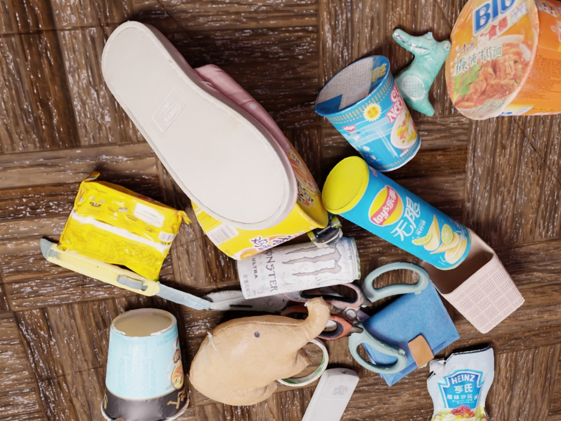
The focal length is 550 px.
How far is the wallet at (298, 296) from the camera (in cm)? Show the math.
Edge pixels: (327, 229), (284, 311)
True size across the view ≈ 12.3 cm
Apparent size = √((327 − 284)² + (311 − 229)²) = 93 px
Distance = focal length × true size / apparent size = 550 × 12.3 / 93 = 72.7 cm
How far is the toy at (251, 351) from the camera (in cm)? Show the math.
Edge pixels: (190, 365), (323, 330)
True size across the view ≈ 17.6 cm
Apparent size = √((323 − 190)² + (365 − 330)²) = 138 px
Distance = focal length × true size / apparent size = 550 × 17.6 / 138 = 70.1 cm
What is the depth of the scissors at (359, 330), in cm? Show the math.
Edge pixels: (390, 262), (390, 373)
True size across the view ≈ 15.0 cm
Apparent size = 373 − 262 = 111 px
Distance = focal length × true size / apparent size = 550 × 15.0 / 111 = 74.3 cm
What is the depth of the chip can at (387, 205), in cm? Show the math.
Edge pixels: (327, 176), (470, 250)
True size across the view ≈ 20.1 cm
Apparent size = √((470 − 327)² + (250 − 176)²) = 161 px
Distance = focal length × true size / apparent size = 550 × 20.1 / 161 = 68.7 cm
